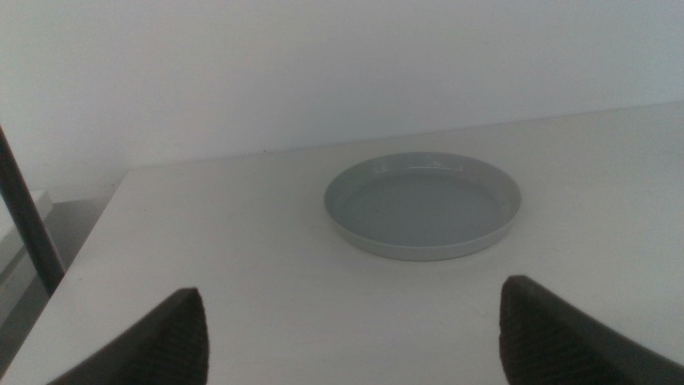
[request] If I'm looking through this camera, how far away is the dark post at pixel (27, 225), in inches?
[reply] 15.8 inches
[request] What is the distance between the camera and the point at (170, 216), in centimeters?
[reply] 52.3 centimeters
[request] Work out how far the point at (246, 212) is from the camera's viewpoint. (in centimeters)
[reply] 51.6 centimeters
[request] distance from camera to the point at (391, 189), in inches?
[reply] 20.6 inches
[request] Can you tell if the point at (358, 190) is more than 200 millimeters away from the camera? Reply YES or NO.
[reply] YES
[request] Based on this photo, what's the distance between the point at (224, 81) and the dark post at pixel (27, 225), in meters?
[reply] 0.284 meters
